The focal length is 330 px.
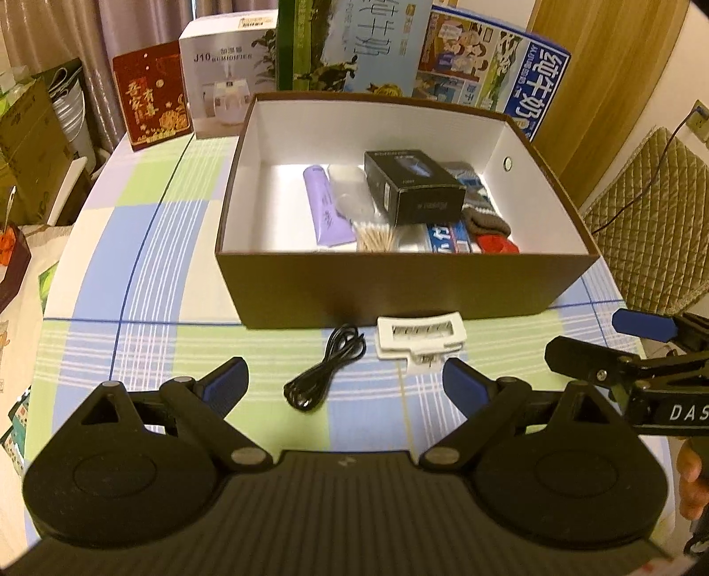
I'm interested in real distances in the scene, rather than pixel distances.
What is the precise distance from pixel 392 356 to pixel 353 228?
151mm

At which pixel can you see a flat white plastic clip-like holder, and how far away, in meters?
(419, 339), 0.298 meters

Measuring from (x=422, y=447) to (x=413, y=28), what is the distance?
0.501 meters

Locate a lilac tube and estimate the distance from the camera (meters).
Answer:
(326, 208), 0.374 meters

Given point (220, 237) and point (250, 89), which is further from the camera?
point (250, 89)

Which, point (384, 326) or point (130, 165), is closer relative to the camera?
point (384, 326)

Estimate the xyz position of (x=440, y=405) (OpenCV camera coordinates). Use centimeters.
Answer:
(8.9, 11.7, 28.7)

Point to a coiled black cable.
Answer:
(326, 368)

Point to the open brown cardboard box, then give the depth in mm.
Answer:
(399, 288), 263 mm

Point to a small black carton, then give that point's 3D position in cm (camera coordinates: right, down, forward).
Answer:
(414, 186), at (6.9, -9.5, 31.7)

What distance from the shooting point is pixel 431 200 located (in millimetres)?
328

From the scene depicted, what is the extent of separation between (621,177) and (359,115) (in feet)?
2.651

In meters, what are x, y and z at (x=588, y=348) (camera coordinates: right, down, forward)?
(0.117, 0.033, 0.126)

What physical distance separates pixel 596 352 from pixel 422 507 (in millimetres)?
129

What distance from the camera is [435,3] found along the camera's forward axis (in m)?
0.361

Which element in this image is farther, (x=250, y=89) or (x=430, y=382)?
(x=250, y=89)

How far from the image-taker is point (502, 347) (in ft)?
1.065

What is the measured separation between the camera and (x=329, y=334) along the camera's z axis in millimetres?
317

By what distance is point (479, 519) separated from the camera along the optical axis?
0.041 metres

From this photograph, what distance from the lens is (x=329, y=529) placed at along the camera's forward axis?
0.137 feet

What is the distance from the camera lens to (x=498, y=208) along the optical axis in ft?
1.428

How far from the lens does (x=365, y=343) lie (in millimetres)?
316
